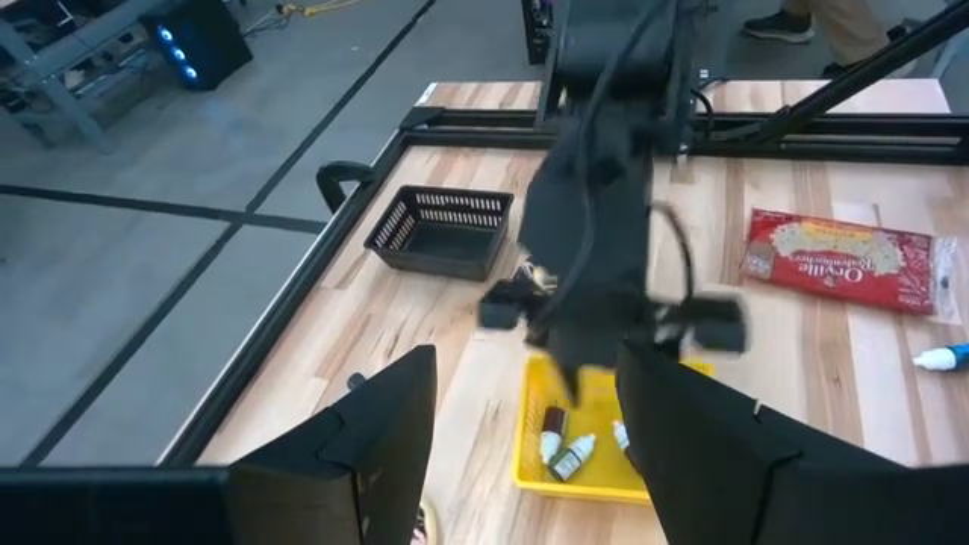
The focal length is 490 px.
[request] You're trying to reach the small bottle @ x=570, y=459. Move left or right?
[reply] Right!
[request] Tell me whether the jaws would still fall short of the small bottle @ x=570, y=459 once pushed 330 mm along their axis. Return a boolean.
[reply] False
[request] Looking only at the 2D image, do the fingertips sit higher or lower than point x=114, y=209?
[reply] The fingertips are lower in the 2D image.
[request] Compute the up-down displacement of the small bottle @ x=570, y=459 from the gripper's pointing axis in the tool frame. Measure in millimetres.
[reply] 224 mm down in the wrist view.
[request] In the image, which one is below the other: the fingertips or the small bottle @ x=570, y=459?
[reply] The small bottle @ x=570, y=459 appears below the fingertips in the image.
